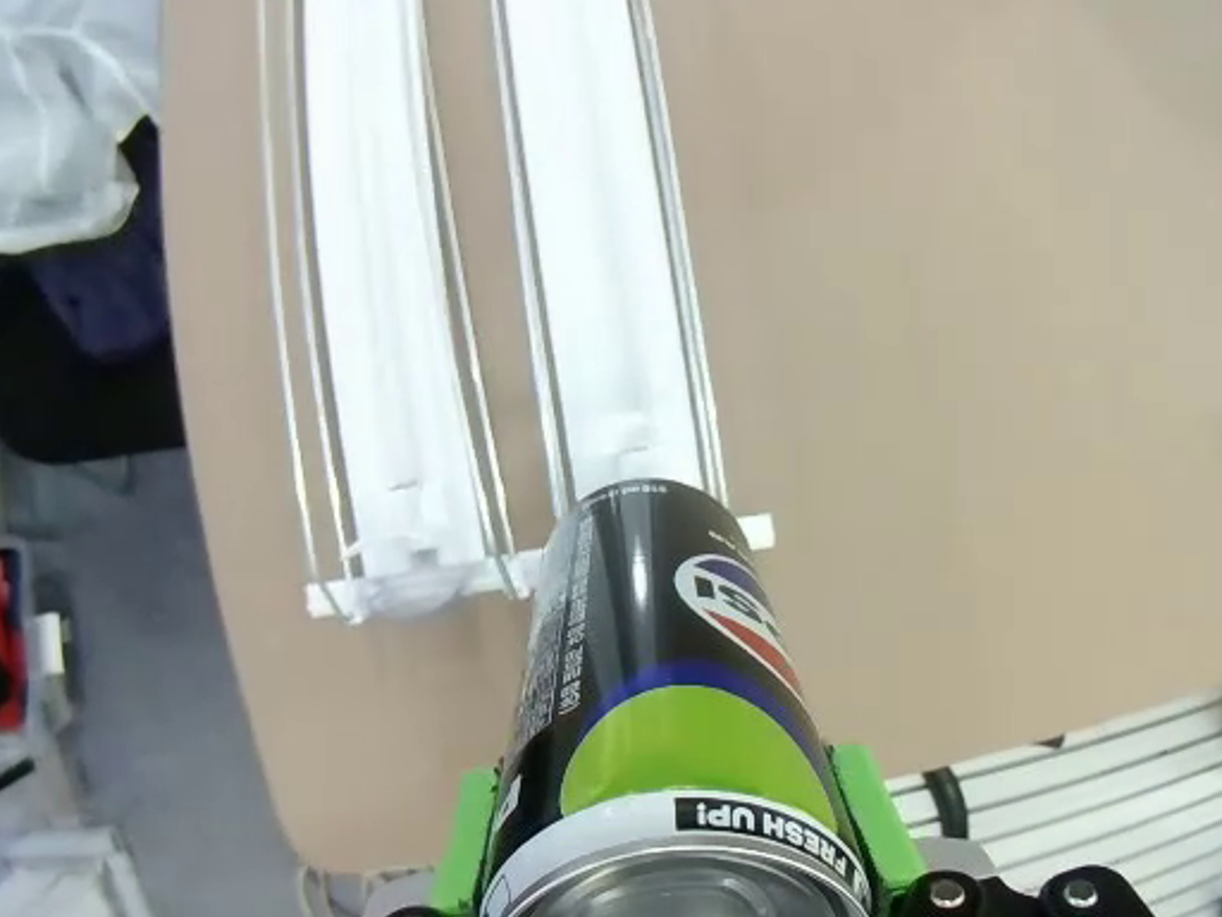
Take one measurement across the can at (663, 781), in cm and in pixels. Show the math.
True span ≈ 4.6 cm
Edges: (500, 792), (829, 771)
Span in pixels = √((829 − 500)² + (792 − 771)²) = 330 px
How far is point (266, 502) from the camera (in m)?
0.444
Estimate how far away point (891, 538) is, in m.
0.455
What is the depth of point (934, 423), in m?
0.448
